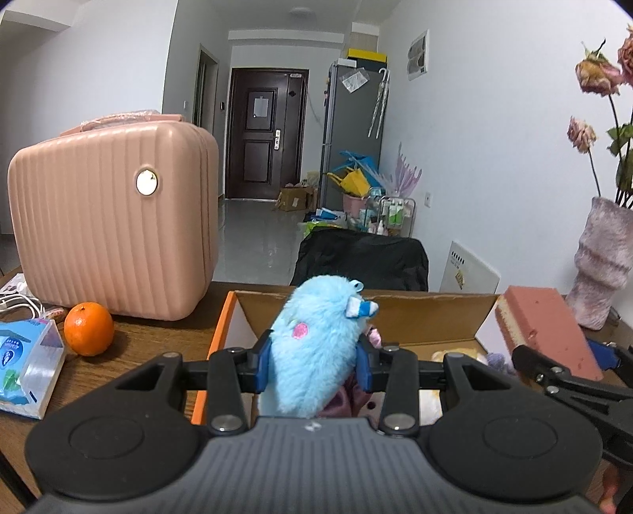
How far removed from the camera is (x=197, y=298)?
331 mm

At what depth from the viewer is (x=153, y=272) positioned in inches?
11.54

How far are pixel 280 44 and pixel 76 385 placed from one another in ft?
15.715

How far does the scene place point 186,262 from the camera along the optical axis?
0.300 m

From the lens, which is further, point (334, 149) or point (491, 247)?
point (334, 149)

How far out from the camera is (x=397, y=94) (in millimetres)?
2179

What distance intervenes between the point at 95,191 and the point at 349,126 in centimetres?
273.0

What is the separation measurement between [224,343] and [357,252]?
939 mm

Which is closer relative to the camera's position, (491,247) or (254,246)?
(491,247)

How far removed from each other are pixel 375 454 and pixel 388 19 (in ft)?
11.596

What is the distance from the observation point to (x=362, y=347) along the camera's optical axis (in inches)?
4.67

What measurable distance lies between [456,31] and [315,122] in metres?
3.241

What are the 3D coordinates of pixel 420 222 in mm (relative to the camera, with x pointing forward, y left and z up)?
(1781, -675, 269)

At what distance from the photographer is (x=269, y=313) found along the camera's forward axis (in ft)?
0.998

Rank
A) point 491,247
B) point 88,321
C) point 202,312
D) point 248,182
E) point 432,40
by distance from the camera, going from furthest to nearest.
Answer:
point 248,182 → point 432,40 → point 491,247 → point 202,312 → point 88,321

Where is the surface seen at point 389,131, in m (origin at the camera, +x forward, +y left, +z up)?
(2.420, -0.682, 1.200)

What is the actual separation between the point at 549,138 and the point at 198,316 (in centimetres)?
110.5

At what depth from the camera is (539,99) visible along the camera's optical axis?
689mm

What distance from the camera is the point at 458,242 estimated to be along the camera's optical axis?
134.0cm

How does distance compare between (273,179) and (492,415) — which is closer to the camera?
(492,415)

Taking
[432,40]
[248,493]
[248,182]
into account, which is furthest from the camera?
[248,182]

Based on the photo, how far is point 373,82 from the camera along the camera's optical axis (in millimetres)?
2424

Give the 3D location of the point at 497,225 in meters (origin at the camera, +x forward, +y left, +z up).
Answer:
(1.029, -0.743, 0.156)
